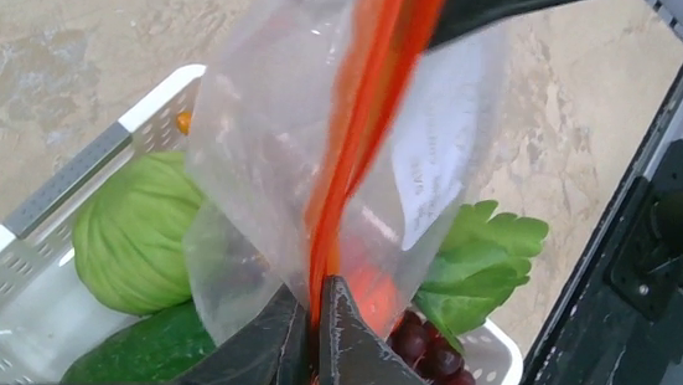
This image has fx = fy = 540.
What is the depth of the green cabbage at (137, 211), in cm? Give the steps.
Real size ≈ 8.9 cm
Edge pixels: (125, 312), (145, 155)
Size in the image = sqrt((145 - 125)^2 + (312 - 155)^2) = 158 px
Depth = focal length * real size / size in the image = 540 * 8.9 / 158 = 30.4 cm
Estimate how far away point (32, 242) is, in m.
0.297
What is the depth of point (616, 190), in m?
0.539
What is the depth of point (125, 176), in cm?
30.4
